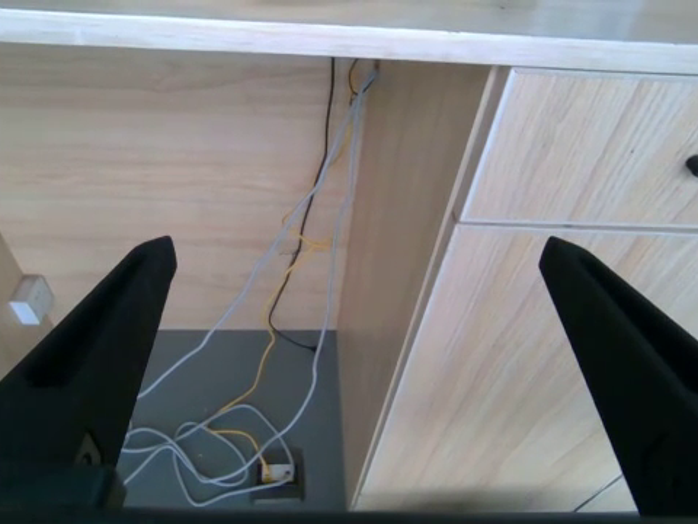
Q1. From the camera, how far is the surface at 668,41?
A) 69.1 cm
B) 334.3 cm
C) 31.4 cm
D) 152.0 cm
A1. C

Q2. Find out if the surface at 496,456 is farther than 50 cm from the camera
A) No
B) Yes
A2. B

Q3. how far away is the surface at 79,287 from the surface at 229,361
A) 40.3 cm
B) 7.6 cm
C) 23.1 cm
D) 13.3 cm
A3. A

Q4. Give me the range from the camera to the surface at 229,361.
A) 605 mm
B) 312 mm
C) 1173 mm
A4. C

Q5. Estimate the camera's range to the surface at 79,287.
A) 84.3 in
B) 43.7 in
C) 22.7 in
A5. B

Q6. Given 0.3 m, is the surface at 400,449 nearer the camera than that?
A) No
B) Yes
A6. A

